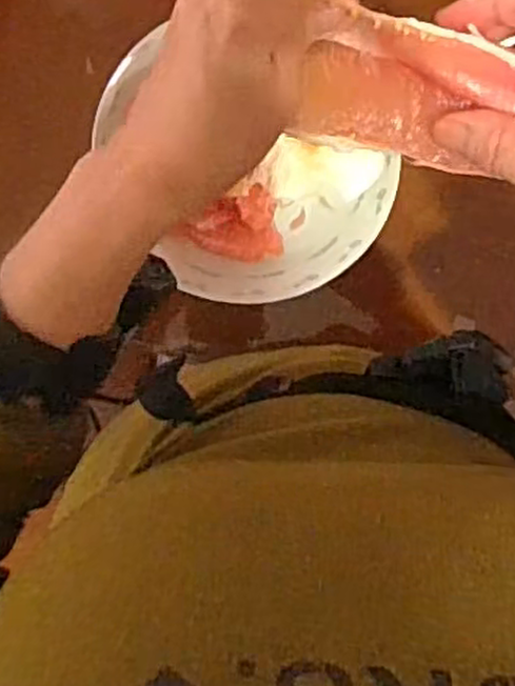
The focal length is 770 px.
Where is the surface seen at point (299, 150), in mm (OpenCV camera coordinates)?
(26, -121, 465)

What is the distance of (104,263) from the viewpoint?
27.8cm

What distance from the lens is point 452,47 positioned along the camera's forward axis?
0.270m

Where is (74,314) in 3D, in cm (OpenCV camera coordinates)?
(-6.8, -1.3, 28.6)

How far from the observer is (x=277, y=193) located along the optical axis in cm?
47.4

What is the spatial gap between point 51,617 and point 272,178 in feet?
0.978

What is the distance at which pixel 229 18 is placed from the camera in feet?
0.819

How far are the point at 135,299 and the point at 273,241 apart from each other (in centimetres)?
15.3

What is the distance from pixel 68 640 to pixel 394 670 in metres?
0.090

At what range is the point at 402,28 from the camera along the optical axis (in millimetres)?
271

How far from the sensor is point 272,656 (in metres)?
0.222

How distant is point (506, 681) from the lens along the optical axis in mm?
218

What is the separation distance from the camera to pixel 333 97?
0.982 feet

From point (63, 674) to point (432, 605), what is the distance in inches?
4.02

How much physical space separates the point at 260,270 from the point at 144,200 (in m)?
0.233

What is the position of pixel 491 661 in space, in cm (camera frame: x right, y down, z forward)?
(6.0, 7.9, 22.2)

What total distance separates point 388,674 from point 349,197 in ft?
1.110

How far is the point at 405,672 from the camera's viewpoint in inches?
8.65
